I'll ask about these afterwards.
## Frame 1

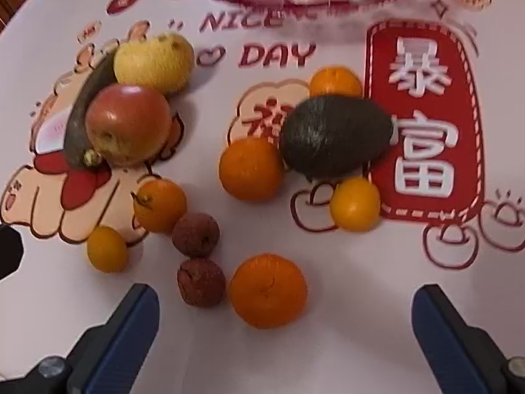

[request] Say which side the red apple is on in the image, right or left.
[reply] left
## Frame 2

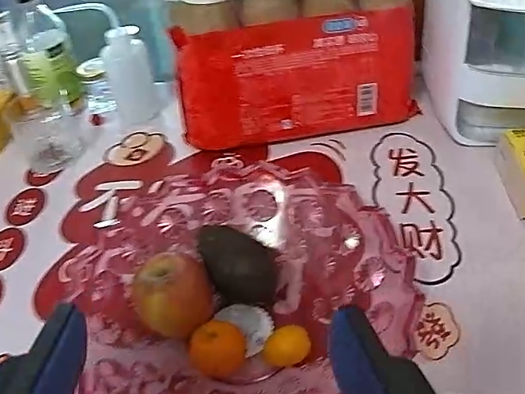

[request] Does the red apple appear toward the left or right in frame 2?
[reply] left
